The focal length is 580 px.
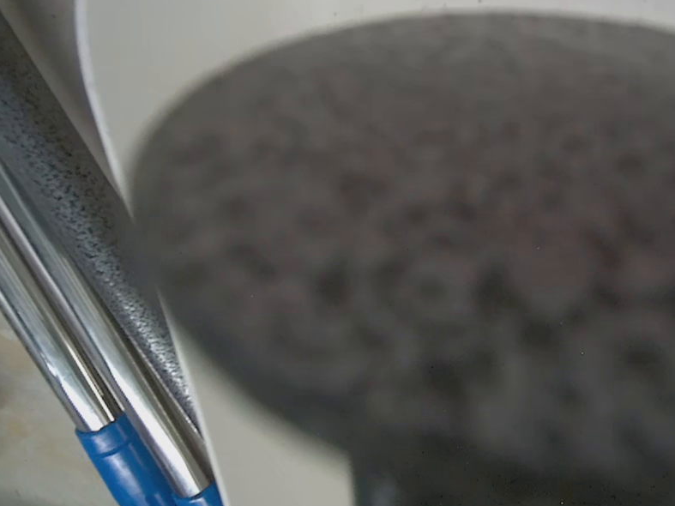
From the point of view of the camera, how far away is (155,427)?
0.290 meters

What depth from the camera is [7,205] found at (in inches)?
10.08

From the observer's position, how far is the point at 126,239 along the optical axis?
0.255 m

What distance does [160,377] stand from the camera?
11.05 inches

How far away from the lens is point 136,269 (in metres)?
0.260

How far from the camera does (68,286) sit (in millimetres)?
270

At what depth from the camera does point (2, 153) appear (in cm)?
24.3

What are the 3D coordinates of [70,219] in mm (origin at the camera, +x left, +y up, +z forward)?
(96, 13, 245)

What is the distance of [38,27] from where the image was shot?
0.222 metres

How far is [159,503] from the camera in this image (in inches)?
12.27

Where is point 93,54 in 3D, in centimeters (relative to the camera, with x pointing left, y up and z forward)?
(4.3, 3.4, 11.7)

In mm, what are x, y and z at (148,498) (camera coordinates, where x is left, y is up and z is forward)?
(84, -108, 310)
